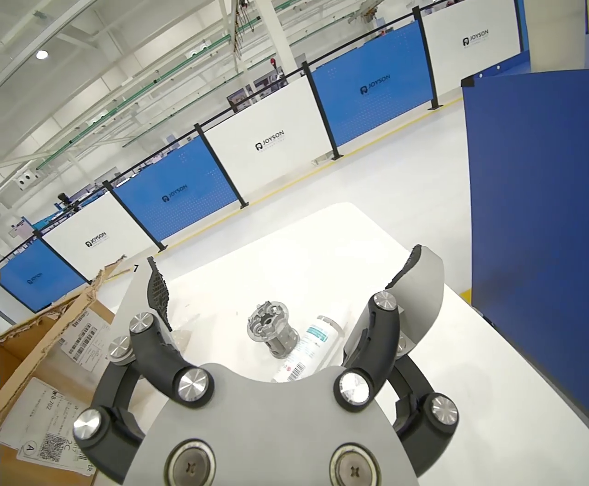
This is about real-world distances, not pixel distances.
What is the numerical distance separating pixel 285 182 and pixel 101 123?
401.0cm

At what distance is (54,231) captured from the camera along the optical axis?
2910 millimetres

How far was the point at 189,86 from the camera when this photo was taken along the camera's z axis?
167.61 inches

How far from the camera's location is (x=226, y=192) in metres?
2.990

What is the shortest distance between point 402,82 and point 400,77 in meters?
0.069

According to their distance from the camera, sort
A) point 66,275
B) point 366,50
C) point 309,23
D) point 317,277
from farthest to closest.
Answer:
1. point 309,23
2. point 66,275
3. point 366,50
4. point 317,277

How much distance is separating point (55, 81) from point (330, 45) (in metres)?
5.199

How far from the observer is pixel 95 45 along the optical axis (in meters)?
3.575

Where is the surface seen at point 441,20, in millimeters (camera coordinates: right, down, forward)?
(2012, -2702, 2442)

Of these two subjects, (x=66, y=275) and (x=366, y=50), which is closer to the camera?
(x=366, y=50)

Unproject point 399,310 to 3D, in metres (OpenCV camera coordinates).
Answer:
(0.044, 0.028, 0.082)

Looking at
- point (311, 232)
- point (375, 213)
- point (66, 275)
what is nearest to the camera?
point (311, 232)

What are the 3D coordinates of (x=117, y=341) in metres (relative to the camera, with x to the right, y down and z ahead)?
(-0.059, 0.038, 0.078)

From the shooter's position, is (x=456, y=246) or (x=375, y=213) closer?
(x=456, y=246)

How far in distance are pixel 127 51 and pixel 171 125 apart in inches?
55.13

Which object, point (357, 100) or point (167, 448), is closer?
point (167, 448)

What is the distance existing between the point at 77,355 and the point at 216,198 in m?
2.843

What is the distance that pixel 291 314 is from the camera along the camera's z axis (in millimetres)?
334

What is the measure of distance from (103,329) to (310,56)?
17.836 feet

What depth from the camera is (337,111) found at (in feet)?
8.851

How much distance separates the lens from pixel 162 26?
365.3cm

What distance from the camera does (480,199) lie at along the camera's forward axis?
0.506 metres

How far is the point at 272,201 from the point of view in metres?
2.814
